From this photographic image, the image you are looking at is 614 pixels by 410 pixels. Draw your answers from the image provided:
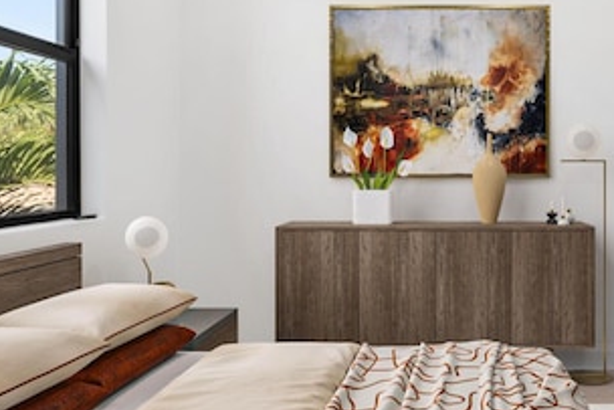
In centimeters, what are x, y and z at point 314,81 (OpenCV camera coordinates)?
(5, -71, 448)

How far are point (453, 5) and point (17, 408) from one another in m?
3.27

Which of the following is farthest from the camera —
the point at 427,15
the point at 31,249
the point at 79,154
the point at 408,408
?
the point at 427,15

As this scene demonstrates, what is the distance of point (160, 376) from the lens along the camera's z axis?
2488 mm

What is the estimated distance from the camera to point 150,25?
419 centimetres

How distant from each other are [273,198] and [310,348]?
2073 millimetres

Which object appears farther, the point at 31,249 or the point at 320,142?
the point at 320,142

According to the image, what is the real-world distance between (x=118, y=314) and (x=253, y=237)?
213 cm

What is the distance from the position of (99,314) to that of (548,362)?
54.6 inches

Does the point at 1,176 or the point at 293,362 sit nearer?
the point at 293,362

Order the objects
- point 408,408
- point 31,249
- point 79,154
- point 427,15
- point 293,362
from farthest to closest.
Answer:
1. point 427,15
2. point 79,154
3. point 31,249
4. point 293,362
5. point 408,408

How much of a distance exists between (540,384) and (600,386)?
6.76 feet

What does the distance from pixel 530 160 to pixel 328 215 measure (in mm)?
1207

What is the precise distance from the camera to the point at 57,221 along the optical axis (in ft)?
11.4

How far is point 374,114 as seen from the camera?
4.41 metres

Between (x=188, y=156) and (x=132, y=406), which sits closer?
(x=132, y=406)

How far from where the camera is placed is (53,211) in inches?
139

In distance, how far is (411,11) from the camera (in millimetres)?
4356

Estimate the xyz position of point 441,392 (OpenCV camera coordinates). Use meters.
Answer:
(0.36, 0.50, 2.03)

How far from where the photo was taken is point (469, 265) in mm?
3953

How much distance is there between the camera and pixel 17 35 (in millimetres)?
3208

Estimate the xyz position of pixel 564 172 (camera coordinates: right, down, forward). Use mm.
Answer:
(1482, -185, 4261)

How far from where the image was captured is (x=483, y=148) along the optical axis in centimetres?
431
